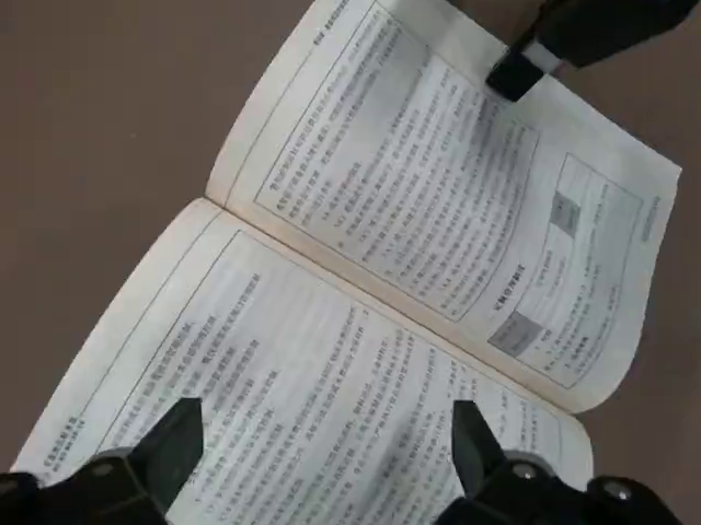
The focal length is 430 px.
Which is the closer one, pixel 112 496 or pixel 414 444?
pixel 112 496

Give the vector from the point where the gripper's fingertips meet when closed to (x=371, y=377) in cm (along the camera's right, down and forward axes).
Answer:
(1.7, -0.2, 3.3)

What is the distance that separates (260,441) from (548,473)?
0.383 feet

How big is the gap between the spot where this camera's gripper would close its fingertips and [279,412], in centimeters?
3.1

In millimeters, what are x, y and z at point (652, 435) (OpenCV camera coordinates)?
(188, 105, 264)

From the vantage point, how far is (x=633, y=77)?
0.270 metres

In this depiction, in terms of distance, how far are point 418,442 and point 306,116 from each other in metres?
0.155

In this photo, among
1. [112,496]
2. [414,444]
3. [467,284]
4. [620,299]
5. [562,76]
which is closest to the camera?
[112,496]

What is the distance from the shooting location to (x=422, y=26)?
22.7 centimetres

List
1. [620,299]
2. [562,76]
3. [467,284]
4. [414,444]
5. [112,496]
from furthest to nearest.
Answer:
[562,76] → [620,299] → [467,284] → [414,444] → [112,496]

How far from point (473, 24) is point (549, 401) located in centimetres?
22.2

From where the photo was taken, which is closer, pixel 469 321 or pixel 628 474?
pixel 469 321

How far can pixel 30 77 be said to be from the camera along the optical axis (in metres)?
0.195

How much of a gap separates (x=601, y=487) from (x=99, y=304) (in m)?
0.206

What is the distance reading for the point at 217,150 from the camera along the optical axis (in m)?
0.213

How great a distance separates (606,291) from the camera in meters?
0.234

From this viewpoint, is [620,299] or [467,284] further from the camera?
[620,299]

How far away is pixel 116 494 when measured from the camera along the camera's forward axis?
85mm

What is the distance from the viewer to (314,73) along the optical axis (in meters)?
0.193

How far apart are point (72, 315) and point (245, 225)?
9.1cm

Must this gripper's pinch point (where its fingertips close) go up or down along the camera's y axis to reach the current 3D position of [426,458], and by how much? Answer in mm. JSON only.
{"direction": "down", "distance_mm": 35}

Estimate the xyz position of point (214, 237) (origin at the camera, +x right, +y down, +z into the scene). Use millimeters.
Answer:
(-60, -13, 184)

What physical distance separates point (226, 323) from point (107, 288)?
7.0cm

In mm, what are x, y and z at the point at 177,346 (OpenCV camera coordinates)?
(-69, 31, 167)

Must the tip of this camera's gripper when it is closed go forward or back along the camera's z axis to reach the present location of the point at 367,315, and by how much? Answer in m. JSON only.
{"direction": "forward", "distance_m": 0.045}

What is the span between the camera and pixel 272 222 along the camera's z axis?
201mm

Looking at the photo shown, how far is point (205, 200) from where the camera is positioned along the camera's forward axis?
200 mm
